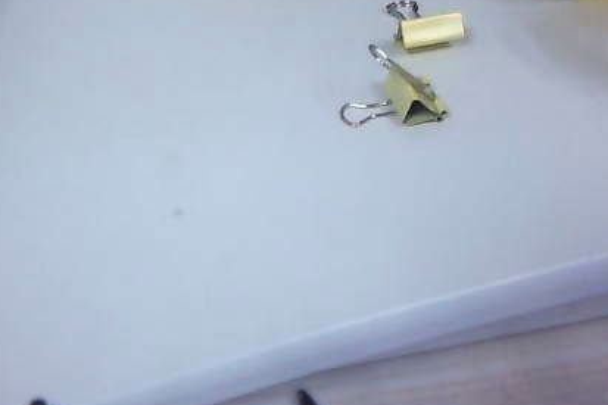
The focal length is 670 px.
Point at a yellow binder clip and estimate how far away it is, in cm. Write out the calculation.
Position in the image: (420, 33)
Endpoints: (397, 27), (461, 17)
Apparent span = sqrt((461 - 397)^2 + (27 - 17)^2) = 65 px
True span ≈ 2.7 cm
Depth = focal length * true span / apparent span = 670 * 2.7 / 65 = 27.8 cm
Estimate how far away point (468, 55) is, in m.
0.282
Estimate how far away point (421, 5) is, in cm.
32.0
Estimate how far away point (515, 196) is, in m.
0.217
